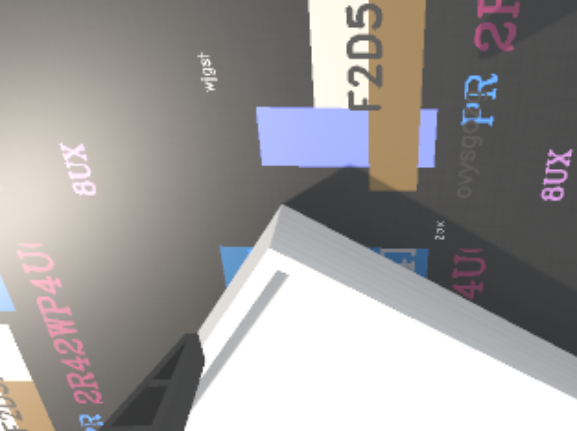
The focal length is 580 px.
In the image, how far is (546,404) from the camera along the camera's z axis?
0.229 m

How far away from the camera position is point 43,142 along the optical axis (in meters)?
0.197

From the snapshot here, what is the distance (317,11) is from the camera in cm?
16.0

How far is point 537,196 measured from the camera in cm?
18.0

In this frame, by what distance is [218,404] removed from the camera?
9.96 inches

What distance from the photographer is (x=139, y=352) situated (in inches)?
9.68

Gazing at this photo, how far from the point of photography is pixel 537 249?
19.2cm

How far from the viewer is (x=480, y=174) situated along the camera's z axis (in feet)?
0.588
